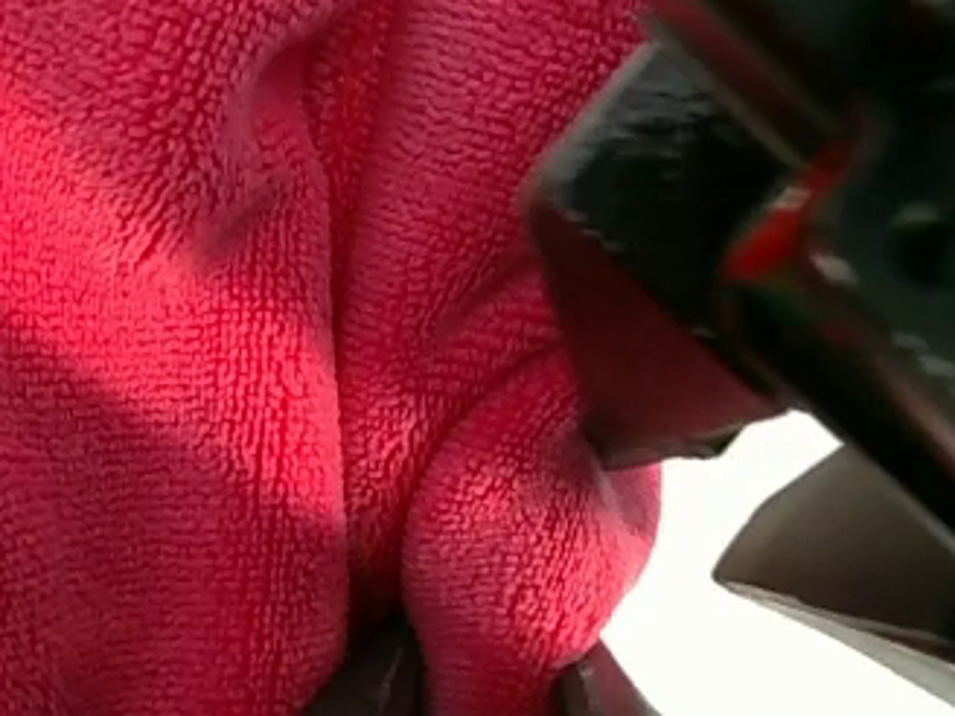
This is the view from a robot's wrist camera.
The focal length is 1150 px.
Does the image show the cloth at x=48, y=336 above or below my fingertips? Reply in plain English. In the image, the cloth at x=48, y=336 is above the fingertips.
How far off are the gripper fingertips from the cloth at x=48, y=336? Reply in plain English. About 0.071 m from the cloth at x=48, y=336.
